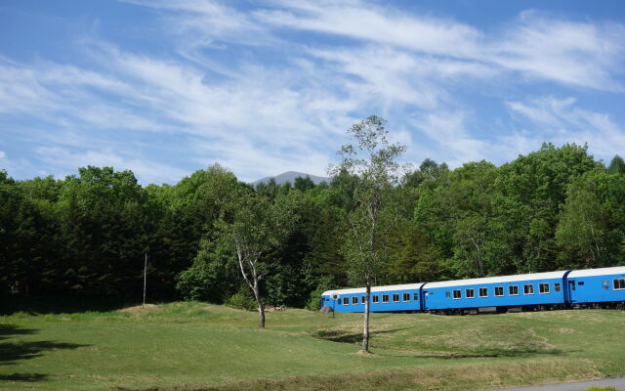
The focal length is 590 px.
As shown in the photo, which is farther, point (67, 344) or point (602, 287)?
point (602, 287)

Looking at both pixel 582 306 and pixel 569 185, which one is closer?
pixel 582 306

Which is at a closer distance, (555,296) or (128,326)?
(128,326)

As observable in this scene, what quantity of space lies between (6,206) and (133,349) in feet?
174

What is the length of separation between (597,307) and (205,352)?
125 feet

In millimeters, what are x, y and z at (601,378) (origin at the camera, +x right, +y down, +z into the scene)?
(15376, 9757, 31516)

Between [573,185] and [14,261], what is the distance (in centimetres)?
6982

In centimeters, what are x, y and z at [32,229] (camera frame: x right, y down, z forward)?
(-3560, 429, 7525)

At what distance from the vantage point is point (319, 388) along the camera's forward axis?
27.1 meters

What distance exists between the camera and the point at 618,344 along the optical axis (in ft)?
132

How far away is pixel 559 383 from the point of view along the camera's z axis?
1203 inches

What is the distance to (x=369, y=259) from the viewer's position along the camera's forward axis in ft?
132

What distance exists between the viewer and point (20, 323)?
46438 millimetres

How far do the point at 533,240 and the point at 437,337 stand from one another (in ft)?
121

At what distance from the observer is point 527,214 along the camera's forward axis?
256 ft

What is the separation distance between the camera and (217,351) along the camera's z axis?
35.4 m

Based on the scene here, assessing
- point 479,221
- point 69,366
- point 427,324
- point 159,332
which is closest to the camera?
point 69,366

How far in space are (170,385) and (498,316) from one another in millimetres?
36487

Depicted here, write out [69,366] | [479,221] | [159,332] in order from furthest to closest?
[479,221]
[159,332]
[69,366]

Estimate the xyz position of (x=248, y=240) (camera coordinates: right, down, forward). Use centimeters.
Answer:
(-595, 423, 5506)

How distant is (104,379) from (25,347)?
9.04m

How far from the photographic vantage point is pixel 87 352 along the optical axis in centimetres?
3159

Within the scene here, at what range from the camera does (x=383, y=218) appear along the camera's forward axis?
4328 cm
